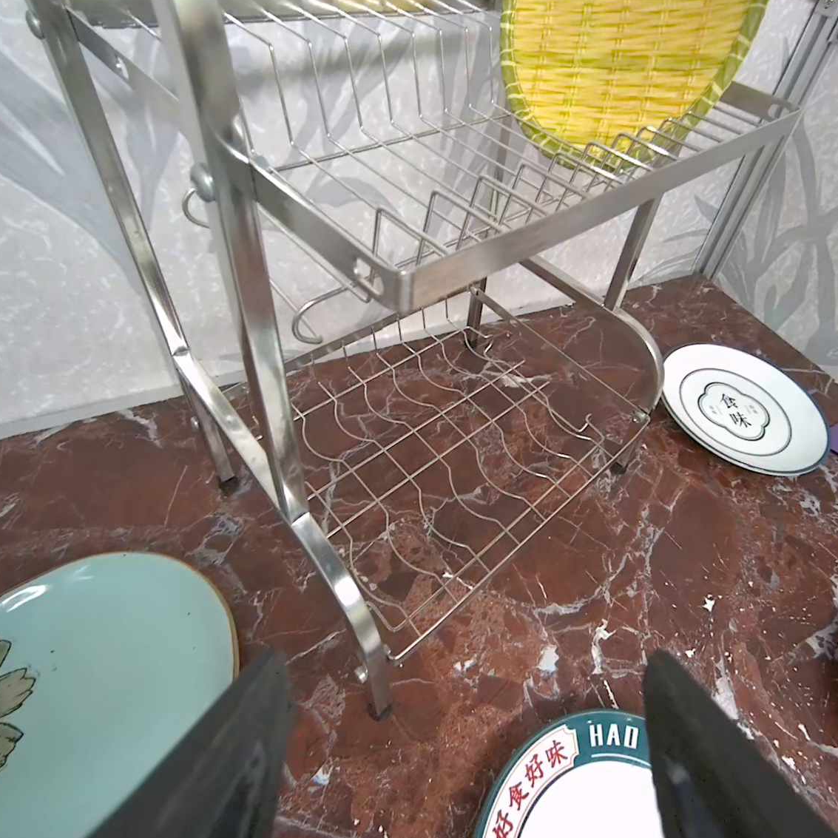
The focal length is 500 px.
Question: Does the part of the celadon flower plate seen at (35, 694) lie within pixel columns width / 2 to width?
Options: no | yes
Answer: no

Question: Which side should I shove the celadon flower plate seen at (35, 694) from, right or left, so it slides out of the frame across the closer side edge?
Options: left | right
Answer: right

